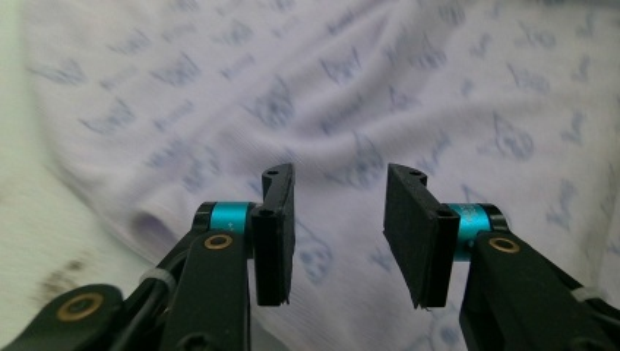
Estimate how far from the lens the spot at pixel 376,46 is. 22.3 cm
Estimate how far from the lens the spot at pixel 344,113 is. 18.7 cm
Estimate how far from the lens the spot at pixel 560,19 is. 23.1 cm
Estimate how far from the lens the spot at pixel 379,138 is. 17.5 cm
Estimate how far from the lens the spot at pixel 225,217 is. 8.1 cm
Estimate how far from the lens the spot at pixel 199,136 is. 18.2 cm
